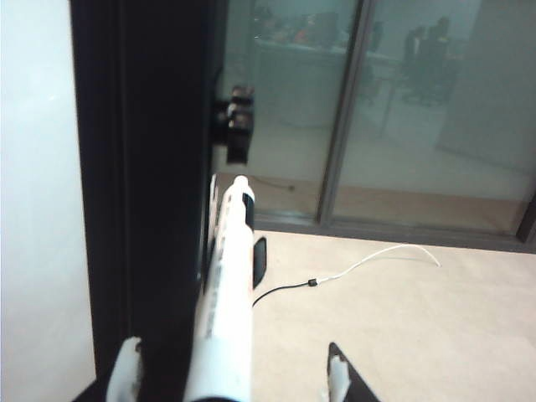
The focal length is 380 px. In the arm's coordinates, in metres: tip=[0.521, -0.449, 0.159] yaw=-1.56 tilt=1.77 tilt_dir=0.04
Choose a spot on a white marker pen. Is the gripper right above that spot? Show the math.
White marker pen: at (227, 310)
Spot straight below the gripper: (236, 350)
Offset right in the image ≈ -0.004 m
Offset up in the image ≈ 0.013 m
Image right, in the arm's axes = (cos(yaw), sin(yaw)) = (cos(-1.56), sin(-1.56)) = (0.011, -1.000)
Image up, in the arm's axes = (-sin(yaw), cos(yaw)) = (1.000, 0.011)
Move = offset right × image right + offset up × image up = -0.004 × (0.011, -1.000) + 0.013 × (1.000, 0.011) = (0.013, 0.004) m
Target = tip + move = (0.521, -0.449) + (0.013, 0.004) = (0.534, -0.445) m
Length of the move = √(0.013² + 0.004²) = 0.014 m
Lined up (within 0.02 m)? 0.014 < 0.02, so yes
